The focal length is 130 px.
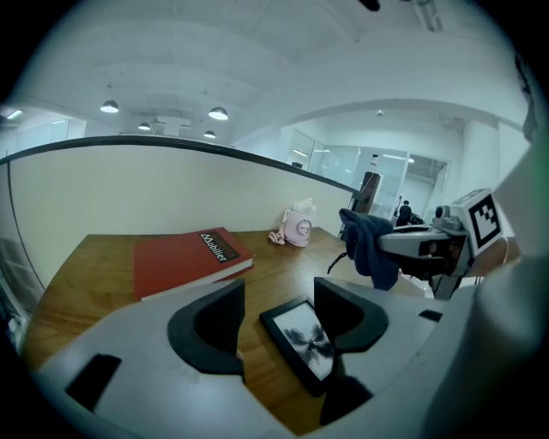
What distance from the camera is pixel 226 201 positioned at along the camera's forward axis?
15.79 inches

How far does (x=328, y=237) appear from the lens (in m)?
0.62

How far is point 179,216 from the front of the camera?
13.16 inches

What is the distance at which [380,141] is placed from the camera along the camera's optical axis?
2.39 m

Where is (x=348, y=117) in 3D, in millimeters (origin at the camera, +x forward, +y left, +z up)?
(2817, -2010, 2814)

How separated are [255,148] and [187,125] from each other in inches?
124.44

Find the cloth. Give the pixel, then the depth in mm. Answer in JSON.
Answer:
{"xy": [370, 244], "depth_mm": 157}

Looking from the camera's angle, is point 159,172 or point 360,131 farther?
point 360,131

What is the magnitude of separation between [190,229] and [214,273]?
22.0cm

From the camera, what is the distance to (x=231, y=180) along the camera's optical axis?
0.39 meters

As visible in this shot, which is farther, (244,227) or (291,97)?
(291,97)

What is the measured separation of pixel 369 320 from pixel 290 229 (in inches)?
16.72

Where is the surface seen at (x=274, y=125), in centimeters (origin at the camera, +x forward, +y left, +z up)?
(274.4, 4.8, 221.3)

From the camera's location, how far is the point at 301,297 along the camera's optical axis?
23.6 cm

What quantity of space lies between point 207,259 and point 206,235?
10.2cm

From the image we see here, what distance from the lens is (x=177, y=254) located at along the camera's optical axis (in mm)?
232

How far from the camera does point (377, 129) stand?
235.2 cm

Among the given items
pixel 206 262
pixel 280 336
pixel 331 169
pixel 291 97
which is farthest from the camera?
pixel 331 169
